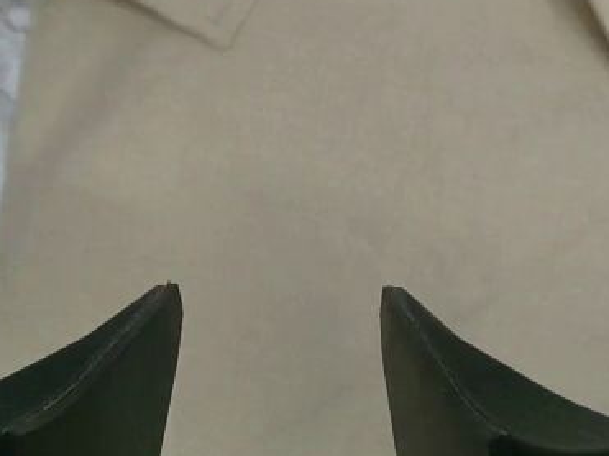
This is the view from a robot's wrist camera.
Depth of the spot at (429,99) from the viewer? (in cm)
35.2

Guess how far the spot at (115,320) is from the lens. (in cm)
11.8

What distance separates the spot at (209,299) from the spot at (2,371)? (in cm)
11.2

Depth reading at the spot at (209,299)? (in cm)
33.9

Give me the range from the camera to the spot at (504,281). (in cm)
35.6

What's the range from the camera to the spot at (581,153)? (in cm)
36.2

